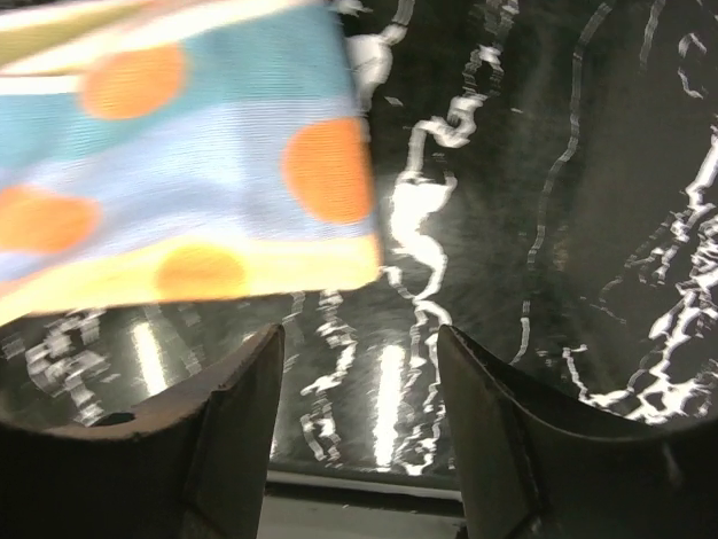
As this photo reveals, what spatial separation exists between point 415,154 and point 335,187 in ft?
0.126

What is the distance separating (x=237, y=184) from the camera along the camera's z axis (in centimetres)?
18.8

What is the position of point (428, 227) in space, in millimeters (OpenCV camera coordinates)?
(32, -19, 208)

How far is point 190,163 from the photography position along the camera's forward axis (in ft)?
0.610

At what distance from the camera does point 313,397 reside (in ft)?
0.892

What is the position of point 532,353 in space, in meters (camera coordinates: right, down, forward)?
(0.094, 0.046, 0.241)

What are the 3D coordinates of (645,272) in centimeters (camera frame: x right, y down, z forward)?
(13.6, 0.1, 21.0)

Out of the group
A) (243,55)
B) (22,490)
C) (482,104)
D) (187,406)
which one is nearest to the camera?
(22,490)

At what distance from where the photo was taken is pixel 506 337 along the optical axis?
237mm

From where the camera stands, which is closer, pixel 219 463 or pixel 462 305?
pixel 219 463

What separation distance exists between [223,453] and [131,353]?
0.212m

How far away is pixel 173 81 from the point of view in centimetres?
15.5

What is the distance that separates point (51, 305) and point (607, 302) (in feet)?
0.882

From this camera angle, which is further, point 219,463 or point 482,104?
point 482,104

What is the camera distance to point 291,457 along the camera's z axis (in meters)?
0.304

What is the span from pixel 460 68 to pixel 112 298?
0.185 metres

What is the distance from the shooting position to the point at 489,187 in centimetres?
19.6

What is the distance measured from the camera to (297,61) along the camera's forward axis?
0.158m

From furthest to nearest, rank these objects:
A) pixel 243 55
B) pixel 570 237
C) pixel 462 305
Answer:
pixel 462 305 → pixel 570 237 → pixel 243 55

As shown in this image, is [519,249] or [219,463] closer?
[219,463]

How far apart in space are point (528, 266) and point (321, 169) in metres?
0.109

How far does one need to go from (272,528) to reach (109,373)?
0.583ft

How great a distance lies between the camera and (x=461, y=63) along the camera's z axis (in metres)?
0.172
